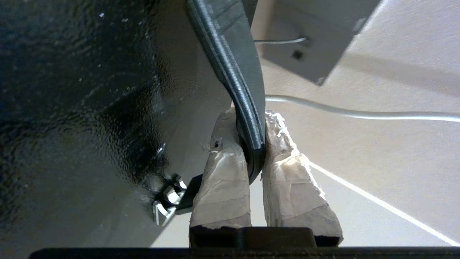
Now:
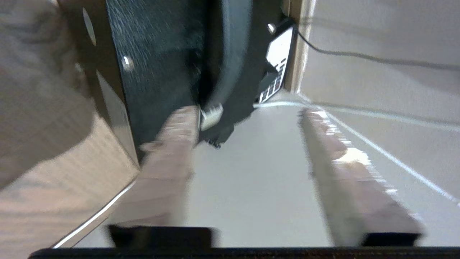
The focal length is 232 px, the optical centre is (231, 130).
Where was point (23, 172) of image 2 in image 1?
out of view
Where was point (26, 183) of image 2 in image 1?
out of view
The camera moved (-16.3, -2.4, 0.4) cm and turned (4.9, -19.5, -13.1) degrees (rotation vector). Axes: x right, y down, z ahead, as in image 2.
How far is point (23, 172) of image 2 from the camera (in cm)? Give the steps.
Match in image 1: out of view, so can't triangulate
Depth by eye ≈ 31.5 cm
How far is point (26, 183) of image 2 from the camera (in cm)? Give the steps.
Match in image 1: out of view, so can't triangulate
Depth by eye ≈ 32.8 cm
